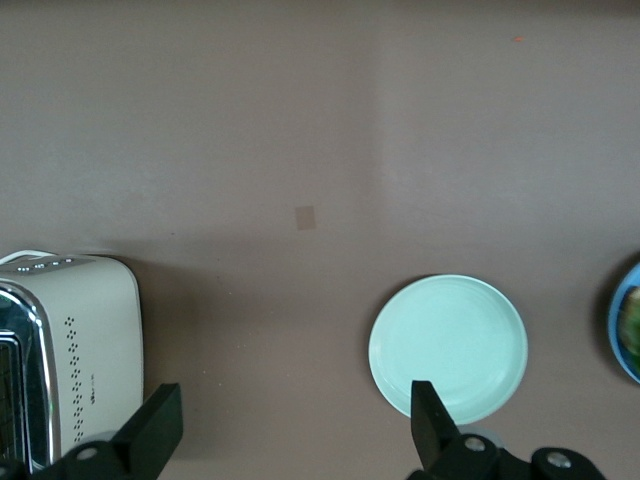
Give the depth of the blue plate near (447, 330) relative to the camera. Round it. -> 50 centimetres
Left or right: where is the blue plate near (447, 330) relative to the jaws? -> Right
